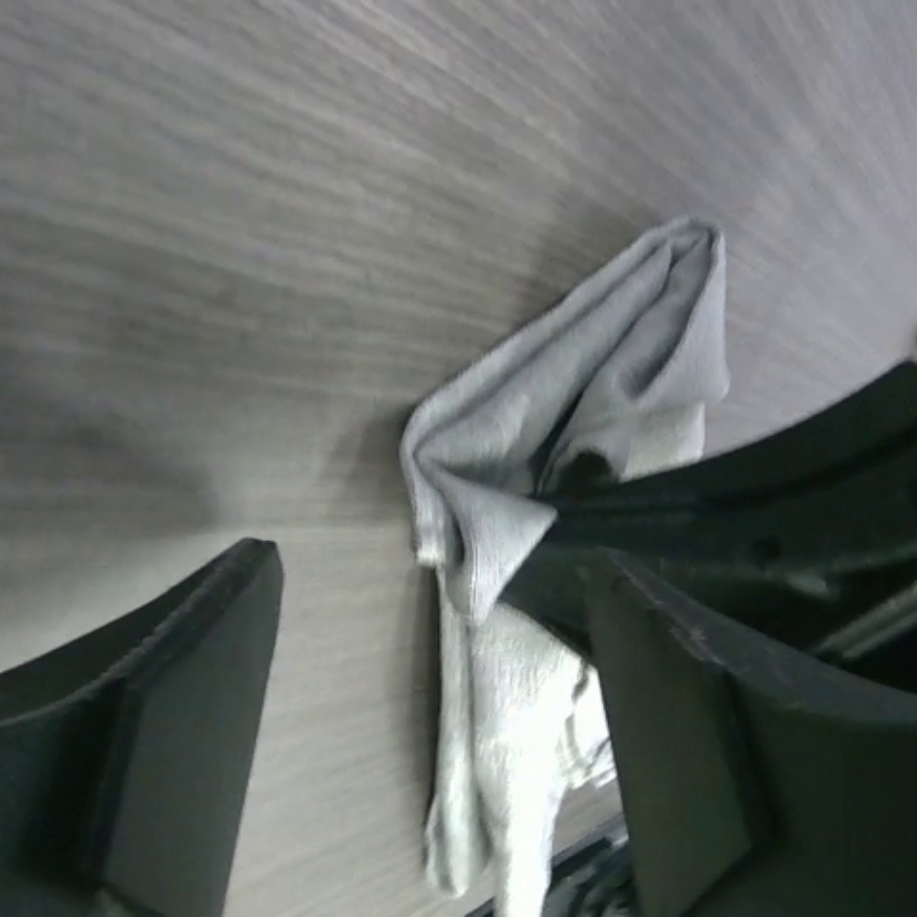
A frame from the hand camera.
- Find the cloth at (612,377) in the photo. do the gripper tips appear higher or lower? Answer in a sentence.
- The gripper tips are lower in the photo.
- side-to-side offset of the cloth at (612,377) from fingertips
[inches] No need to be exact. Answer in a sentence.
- Seen from the wrist camera, the cloth at (612,377) is offset from the fingertips by 2 inches to the right.
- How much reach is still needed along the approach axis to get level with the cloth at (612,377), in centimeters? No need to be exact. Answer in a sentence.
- The cloth at (612,377) lies ahead of the gripper tips, along the gripper axis, by 7 centimeters.
